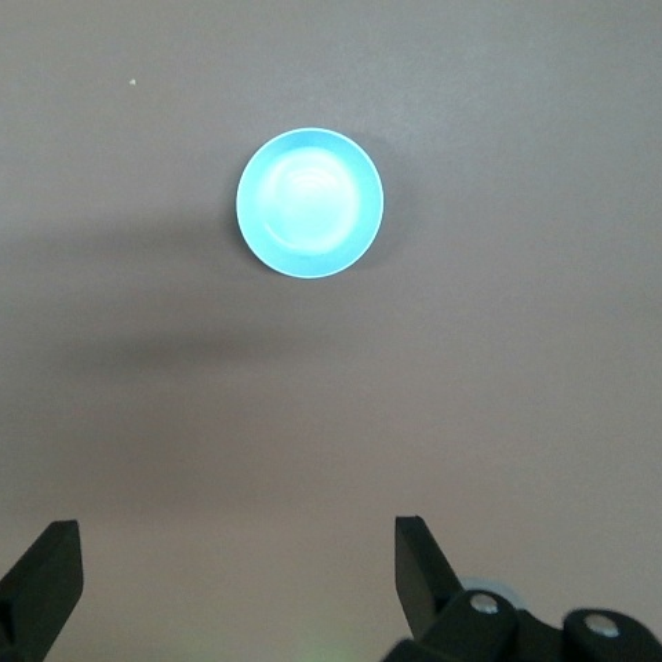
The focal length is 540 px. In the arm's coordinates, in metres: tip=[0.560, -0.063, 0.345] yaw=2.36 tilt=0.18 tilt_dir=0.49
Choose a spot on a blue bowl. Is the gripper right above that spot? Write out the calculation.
Blue bowl: pixel (311, 202)
Going straight down, the gripper lands at: (277, 290)
Gap right in the picture ≈ 0.030 m
Gap up in the picture ≈ 0.082 m
Picture right, in the arm's axes = (cos(yaw), sin(yaw)) = (cos(2.36), sin(2.36)) = (-0.710, 0.704)
Picture up, in the arm's axes = (-sin(yaw), cos(yaw)) = (-0.704, -0.710)
Move = gap right × picture right + gap up × picture up = 0.030 × (-0.710, 0.704) + 0.082 × (-0.704, -0.710) = (-0.079, -0.037) m
Target = tip + move = (0.560, -0.063) + (-0.079, -0.037) = (0.481, -0.100) m
Length of the move = √((-0.079)² + (-0.037)²) = 0.087 m
Lined up (within 0.02 m)? 0.087 ≥ 0.02, so no
